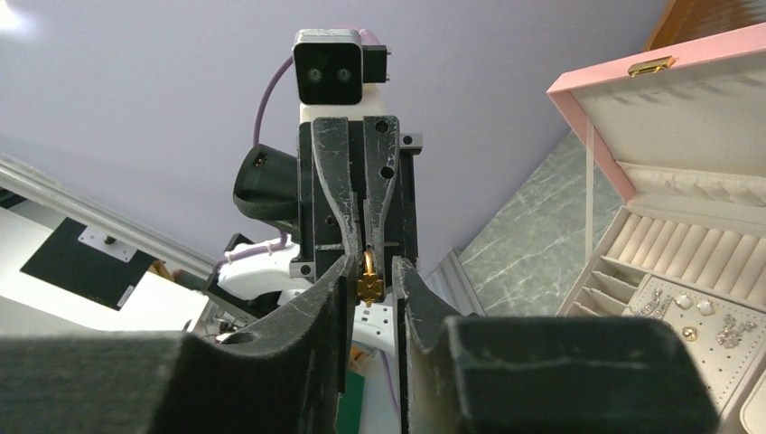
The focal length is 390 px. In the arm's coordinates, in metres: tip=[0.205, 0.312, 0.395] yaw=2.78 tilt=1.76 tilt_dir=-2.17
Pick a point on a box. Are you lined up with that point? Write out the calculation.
Box: pixel (666, 119)
Spot straight below the gripper: below the picture
Offset right in the picture ≈ 0.141 m
Offset up in the picture ≈ 0.213 m
Picture right, in the arm's axes = (cos(yaw), sin(yaw)) = (cos(2.78), sin(2.78)) = (-0.935, 0.354)
Picture up, in the arm's axes = (-sin(yaw), cos(yaw)) = (-0.354, -0.935)
Move = offset right · picture right + offset up · picture up = 0.141 · (-0.935, 0.354) + 0.213 · (-0.354, -0.935) = (-0.207, -0.149) m
Target = tip + move = (0.205, 0.312) + (-0.207, -0.149) = (-0.002, 0.163) m
Distance to move = √((-0.207)² + (-0.149)²) = 0.255 m
Lined up (within 0.02 m)? 0.255 ≥ 0.02, so no
